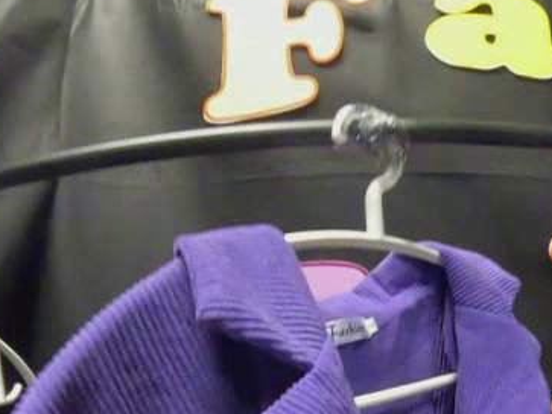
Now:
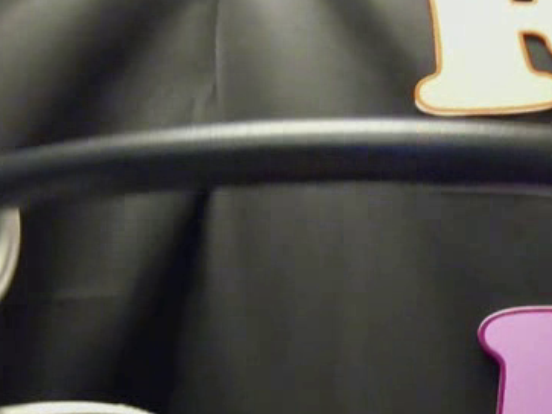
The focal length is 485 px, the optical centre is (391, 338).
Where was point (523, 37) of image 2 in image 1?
[291, 48]
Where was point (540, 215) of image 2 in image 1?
[294, 191]
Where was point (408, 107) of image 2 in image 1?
[198, 120]
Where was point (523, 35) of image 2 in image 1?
[291, 47]
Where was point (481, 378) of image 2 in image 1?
hidden
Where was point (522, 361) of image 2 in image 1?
hidden
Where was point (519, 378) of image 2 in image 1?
hidden
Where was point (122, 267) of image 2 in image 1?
out of view
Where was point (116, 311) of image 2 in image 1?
out of view
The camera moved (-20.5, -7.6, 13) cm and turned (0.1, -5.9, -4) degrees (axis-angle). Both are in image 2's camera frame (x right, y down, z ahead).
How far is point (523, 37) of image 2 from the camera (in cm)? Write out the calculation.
In image 1: (291, 48)
Lens distortion: too large to triangulate
Estimated depth ≈ 46.1 cm
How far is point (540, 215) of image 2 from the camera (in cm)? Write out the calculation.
In image 1: (294, 191)
Lens distortion: too large to triangulate
Estimated depth ≈ 47.7 cm
